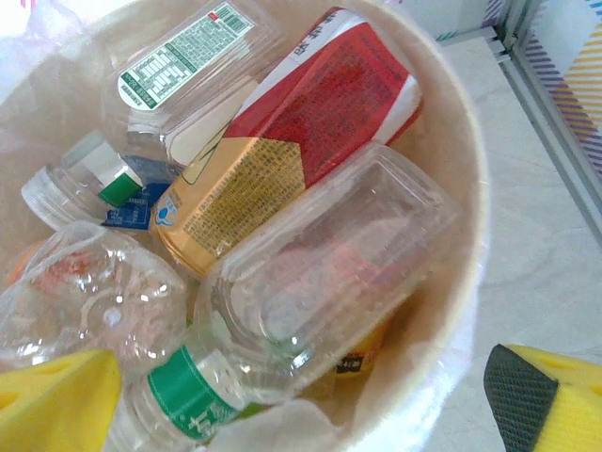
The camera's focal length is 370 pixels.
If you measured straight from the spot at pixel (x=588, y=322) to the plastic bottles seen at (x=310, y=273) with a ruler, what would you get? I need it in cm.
37.8
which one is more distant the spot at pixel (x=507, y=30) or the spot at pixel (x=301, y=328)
spot at pixel (x=507, y=30)
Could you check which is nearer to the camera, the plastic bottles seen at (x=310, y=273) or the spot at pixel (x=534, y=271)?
plastic bottles seen at (x=310, y=273)
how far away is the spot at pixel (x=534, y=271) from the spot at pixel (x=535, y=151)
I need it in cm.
15.5
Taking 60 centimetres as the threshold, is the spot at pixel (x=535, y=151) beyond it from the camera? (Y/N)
N.
